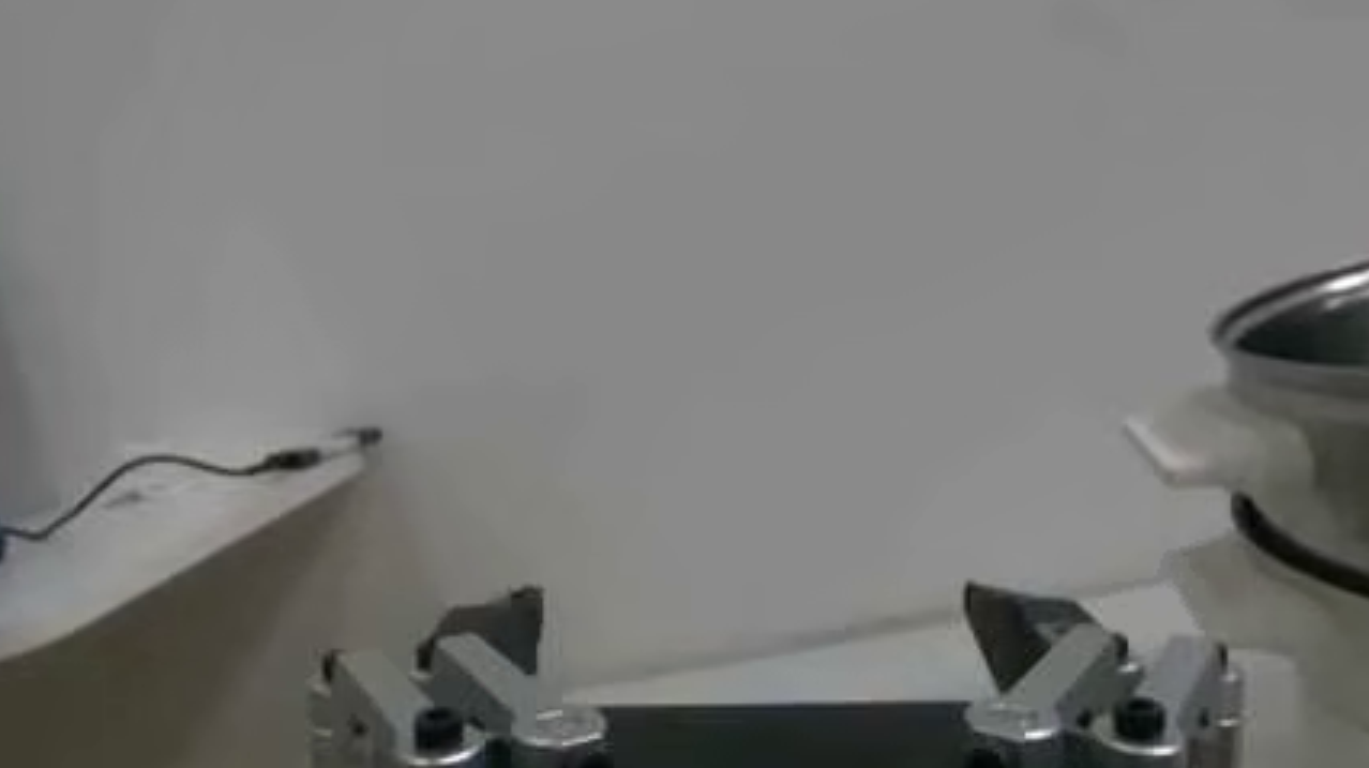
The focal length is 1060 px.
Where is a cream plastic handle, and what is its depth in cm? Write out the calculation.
Pixel: (1209, 445)
Endpoints: (1129, 440), (1303, 440)
Apparent size = 1303 − 1129 = 174 px
Physical size ≈ 5.9 cm
Depth = focal length × physical size / apparent size = 1060 × 5.9 / 174 = 35.9 cm
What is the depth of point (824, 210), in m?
0.716
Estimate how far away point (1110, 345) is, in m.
0.707
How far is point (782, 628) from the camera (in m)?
0.765
